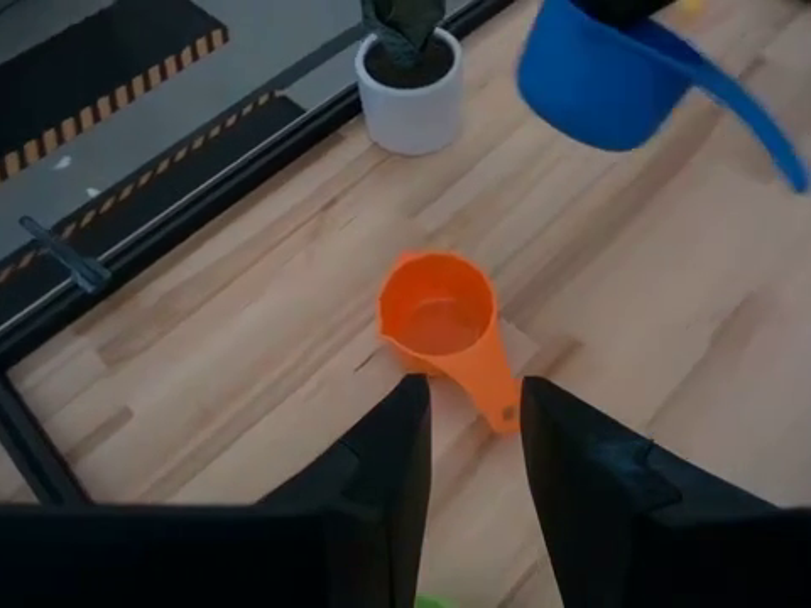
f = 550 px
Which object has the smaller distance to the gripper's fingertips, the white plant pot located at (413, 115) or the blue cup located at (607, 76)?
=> The blue cup.
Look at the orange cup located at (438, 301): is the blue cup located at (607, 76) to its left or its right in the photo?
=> Right.
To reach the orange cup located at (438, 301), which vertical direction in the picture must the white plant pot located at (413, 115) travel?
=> Down.
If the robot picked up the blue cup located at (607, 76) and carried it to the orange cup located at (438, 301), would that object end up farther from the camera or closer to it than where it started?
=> Farther.
